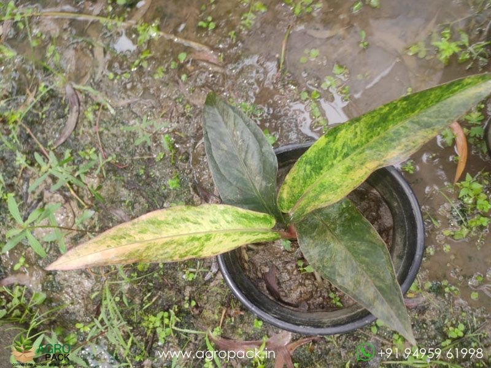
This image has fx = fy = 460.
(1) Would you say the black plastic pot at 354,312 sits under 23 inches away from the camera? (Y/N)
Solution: Y.
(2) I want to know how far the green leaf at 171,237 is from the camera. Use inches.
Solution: 11.5 inches.
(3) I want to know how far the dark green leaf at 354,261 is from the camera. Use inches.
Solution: 12.3 inches.
